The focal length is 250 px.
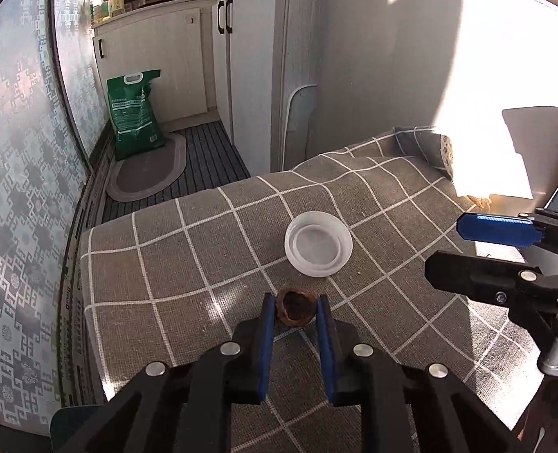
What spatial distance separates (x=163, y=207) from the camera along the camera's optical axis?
157 mm

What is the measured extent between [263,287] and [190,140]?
118.2 centimetres

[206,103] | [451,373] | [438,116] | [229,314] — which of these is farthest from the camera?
[206,103]

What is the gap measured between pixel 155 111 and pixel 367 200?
1.294m

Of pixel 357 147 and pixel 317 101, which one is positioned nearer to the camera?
pixel 357 147

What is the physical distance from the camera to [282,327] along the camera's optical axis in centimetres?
12.0

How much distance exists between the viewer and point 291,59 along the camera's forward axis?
39.4cm

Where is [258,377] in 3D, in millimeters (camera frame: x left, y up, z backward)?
(7, -47, -68)

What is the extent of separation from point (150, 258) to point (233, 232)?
2.10 inches

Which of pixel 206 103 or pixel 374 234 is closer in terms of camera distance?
pixel 374 234

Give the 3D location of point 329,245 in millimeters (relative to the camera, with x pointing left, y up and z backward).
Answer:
(-31, -12, -151)

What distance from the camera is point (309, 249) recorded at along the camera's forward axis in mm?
149

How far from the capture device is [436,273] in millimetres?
92

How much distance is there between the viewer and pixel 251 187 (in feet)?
0.574

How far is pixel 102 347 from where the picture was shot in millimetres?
79

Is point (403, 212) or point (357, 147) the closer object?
point (403, 212)

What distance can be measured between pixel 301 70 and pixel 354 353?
18.70 inches

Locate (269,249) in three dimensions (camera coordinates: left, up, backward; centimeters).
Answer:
(0.6, -1.4, -15.0)

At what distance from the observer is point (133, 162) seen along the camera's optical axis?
1016 millimetres

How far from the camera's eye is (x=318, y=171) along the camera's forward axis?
0.639 feet

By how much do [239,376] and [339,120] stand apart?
0.404 m

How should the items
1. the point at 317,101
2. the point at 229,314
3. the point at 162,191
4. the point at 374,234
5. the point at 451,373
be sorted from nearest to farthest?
the point at 451,373
the point at 229,314
the point at 374,234
the point at 317,101
the point at 162,191

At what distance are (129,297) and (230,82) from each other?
86.6 cm
